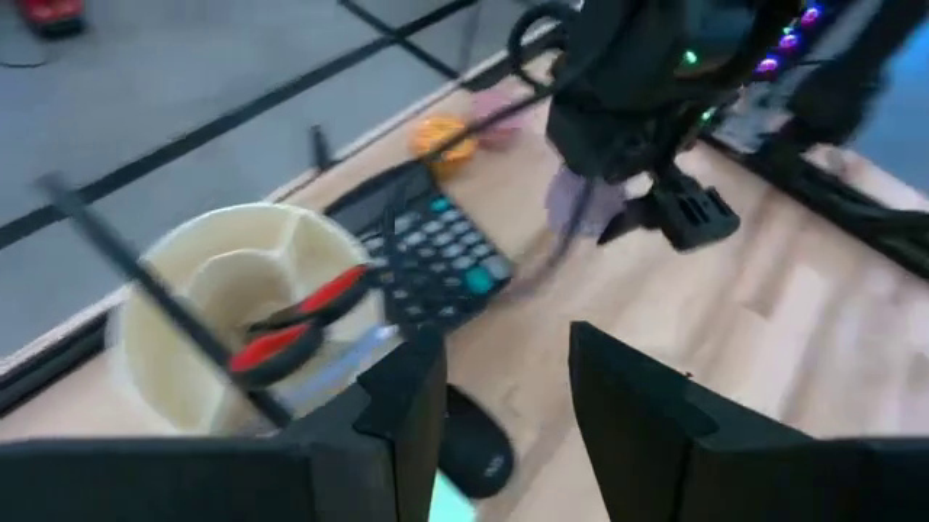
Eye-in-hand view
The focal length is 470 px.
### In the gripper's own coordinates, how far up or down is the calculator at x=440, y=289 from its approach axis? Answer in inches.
Down by 4.1 inches.

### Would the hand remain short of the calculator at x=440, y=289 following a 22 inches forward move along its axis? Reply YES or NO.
NO.

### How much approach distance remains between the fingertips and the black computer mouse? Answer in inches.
About 8.2 inches.

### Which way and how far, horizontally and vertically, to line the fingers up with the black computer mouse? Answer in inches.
Left by 0.2 inches, then down by 8.5 inches.

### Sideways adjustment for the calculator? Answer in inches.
Left by 1.4 inches.

